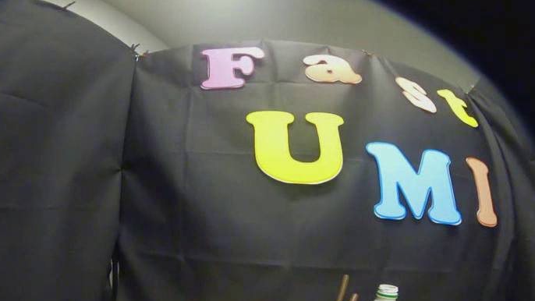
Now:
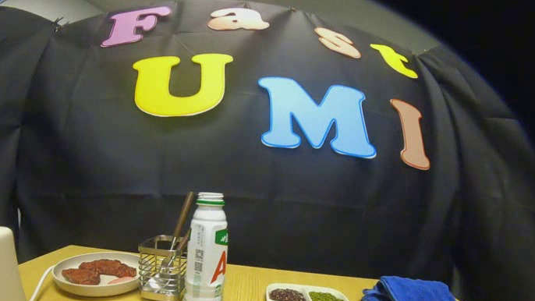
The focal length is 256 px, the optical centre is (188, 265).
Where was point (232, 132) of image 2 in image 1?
[347, 201]
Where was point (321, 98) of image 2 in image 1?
[418, 165]
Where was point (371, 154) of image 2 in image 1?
[458, 220]
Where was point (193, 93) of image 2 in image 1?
[314, 158]
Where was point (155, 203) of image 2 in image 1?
[284, 274]
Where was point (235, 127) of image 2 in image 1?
[349, 196]
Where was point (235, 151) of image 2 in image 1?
[351, 221]
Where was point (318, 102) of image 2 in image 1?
[416, 170]
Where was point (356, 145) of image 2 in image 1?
[447, 212]
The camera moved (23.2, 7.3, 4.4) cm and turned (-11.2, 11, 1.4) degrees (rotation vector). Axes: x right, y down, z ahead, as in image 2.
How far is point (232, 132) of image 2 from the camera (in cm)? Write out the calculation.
Match in image 1: (347, 201)
Lens distortion: too large to triangulate
Depth by eye ≈ 60.5 cm
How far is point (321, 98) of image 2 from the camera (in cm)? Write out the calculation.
Match in image 1: (418, 165)
Lens distortion: too large to triangulate
Depth by eye ≈ 51.2 cm
